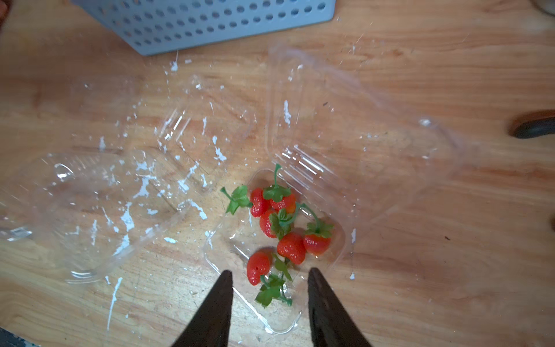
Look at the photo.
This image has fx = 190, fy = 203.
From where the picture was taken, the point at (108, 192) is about 24 cm away.
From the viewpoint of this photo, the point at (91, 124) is 27 cm away.
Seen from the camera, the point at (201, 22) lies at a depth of 22 cm.
